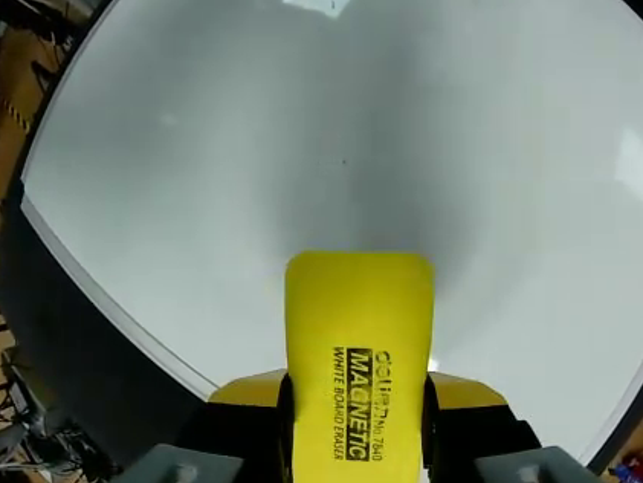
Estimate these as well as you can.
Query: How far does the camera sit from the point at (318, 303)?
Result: Looking through the camera, the point at (318, 303) is about 9.6 cm away.
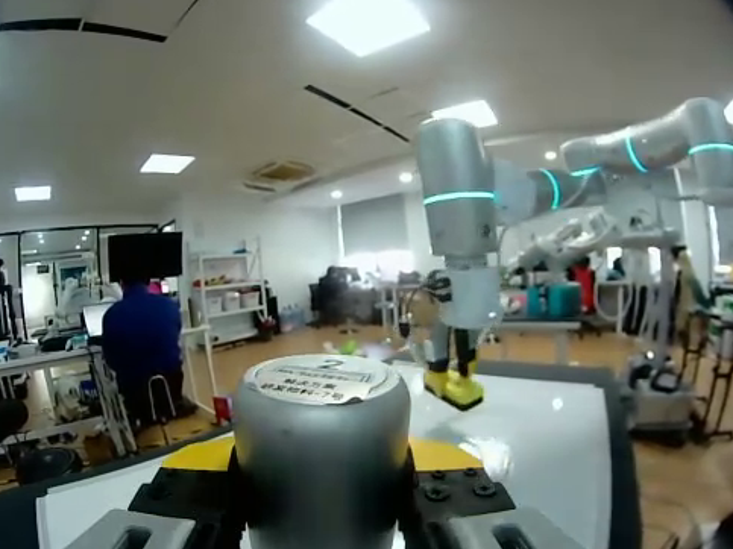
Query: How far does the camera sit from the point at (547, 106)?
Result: Looking through the camera, the point at (547, 106) is about 265.4 cm away.
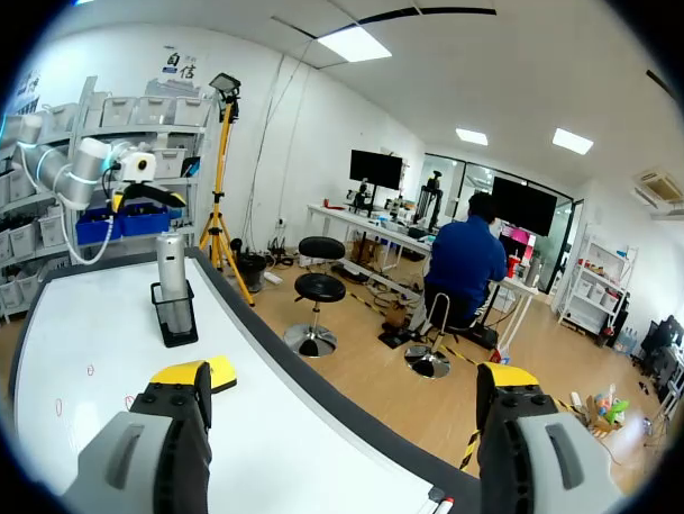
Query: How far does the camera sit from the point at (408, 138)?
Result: Looking through the camera, the point at (408, 138) is about 465.6 cm away.
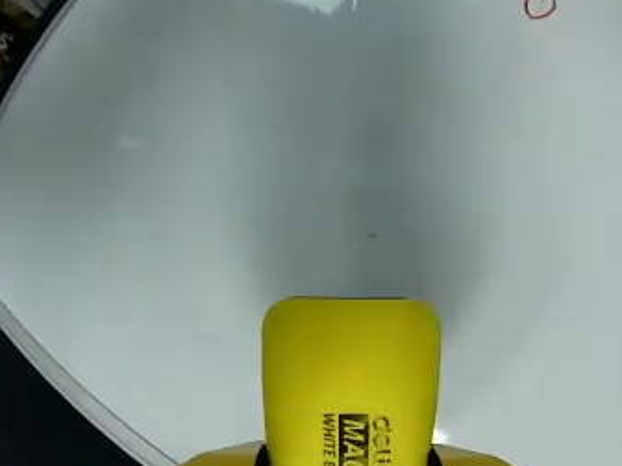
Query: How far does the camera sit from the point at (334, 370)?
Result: Looking through the camera, the point at (334, 370) is about 8.9 cm away.
